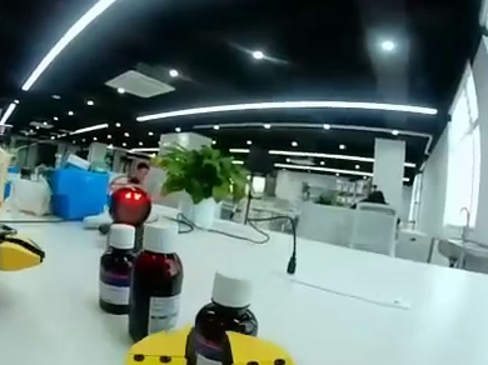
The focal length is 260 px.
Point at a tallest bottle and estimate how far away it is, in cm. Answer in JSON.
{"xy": [157, 283], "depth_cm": 21.2}
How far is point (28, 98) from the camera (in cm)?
462.1
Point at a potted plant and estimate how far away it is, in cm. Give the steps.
Position in the image: (207, 175)
Edges: (172, 148), (221, 201)
Size in the image = sqrt((221 - 172)^2 + (201 - 148)^2) = 72 px
Real size ≈ 26.6 cm
Distance = focal length * real size / size in the image = 260 * 26.6 / 72 = 96.1 cm
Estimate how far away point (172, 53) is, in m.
3.277
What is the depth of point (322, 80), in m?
3.321
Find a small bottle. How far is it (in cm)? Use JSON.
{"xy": [228, 313], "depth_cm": 16.9}
